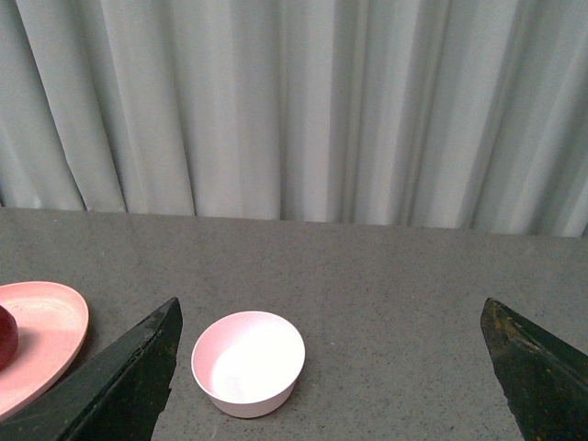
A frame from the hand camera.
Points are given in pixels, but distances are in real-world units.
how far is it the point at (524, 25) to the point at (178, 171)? Measured point to point, the point at (524, 25) and the point at (178, 171) are 63.2 centimetres apart.
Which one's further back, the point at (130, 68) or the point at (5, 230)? In terms of distance to the camera, between the point at (130, 68) and the point at (5, 230) the larger belongs to the point at (5, 230).
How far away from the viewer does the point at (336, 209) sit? The point at (336, 209) appears at a camera distance of 74.9 centimetres.
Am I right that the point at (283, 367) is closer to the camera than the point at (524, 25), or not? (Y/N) Y
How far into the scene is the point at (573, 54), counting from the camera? The camera sees the point at (573, 54) at a depth of 55.3 centimetres.
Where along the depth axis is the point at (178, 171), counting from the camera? The depth of the point at (178, 171) is 70.2 centimetres.
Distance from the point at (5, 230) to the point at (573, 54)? The segment joining the point at (573, 54) and the point at (5, 230) has a length of 102.7 centimetres.
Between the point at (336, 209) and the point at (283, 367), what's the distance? The Euclidean distance from the point at (336, 209) to the point at (283, 367) measures 39.5 centimetres.
